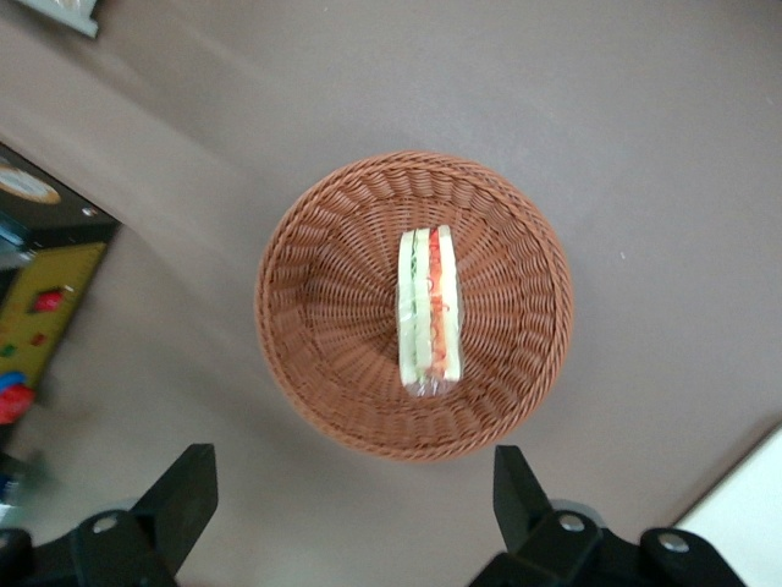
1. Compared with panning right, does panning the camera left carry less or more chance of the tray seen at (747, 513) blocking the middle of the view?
less
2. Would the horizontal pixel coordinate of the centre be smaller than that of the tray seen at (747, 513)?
yes
